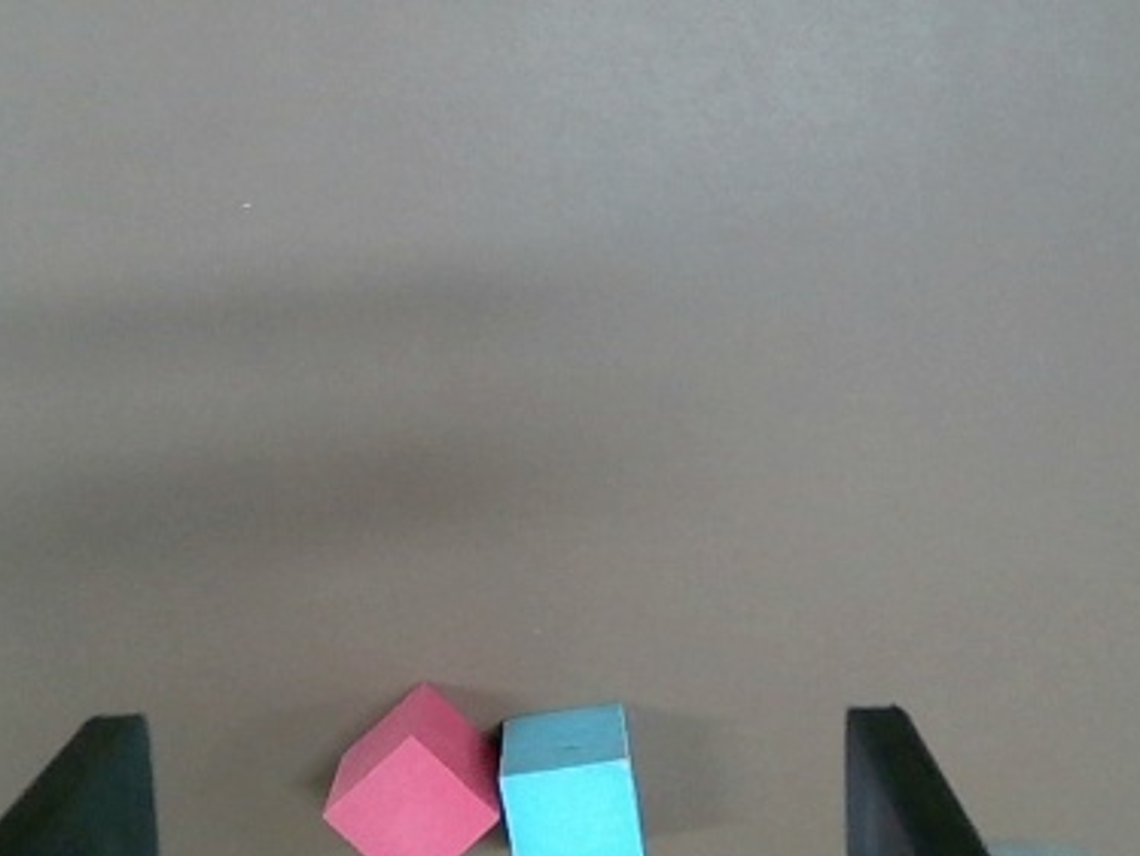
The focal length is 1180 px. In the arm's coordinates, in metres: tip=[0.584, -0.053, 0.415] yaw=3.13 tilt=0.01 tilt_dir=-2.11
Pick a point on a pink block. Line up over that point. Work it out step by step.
Pink block: at (413, 796)
Where the gripper would land: (547, 325)
Gap right in the picture ≈ -0.066 m
Gap up in the picture ≈ -0.214 m
Picture right, in the arm's axes = (cos(yaw), sin(yaw)) = (cos(3.13), sin(3.13)) = (-1.000, 0.012)
Picture up, in the arm's axes = (-sin(yaw), cos(yaw)) = (-0.012, -1.000)
Move = gap right × picture right + gap up × picture up = -0.066 × (-1.000, 0.012) + (-0.214) × (-0.012, -1.000) = (0.069, 0.213) m
Goal = tip + move = (0.584, -0.053) + (0.069, 0.213) = (0.653, 0.160) m
Length of the move = √(0.069² + 0.213²) = 0.224 m
Lined up before the move (within 0.02 m)? 0.224 ≥ 0.02, so no
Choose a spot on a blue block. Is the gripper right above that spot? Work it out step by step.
Blue block: at (562, 766)
Where the gripper would land: (547, 325)
Gap right in the picture ≈ 0.004 m
Gap up in the picture ≈ -0.205 m
Picture right, in the arm's axes = (cos(yaw), sin(yaw)) = (cos(3.13), sin(3.13)) = (-1.000, 0.012)
Picture up, in the arm's axes = (-sin(yaw), cos(yaw)) = (-0.012, -1.000)
Move = gap right × picture right + gap up × picture up = 0.004 × (-1.000, 0.012) + (-0.205) × (-0.012, -1.000) = (-0.002, 0.205) m
Goal = tip + move = (0.584, -0.053) + (-0.002, 0.205) = (0.582, 0.152) m
Length of the move = √((-0.002)² + 0.205²) = 0.205 m
Lined up (within 0.02 m)? 0.205 ≥ 0.02, so no
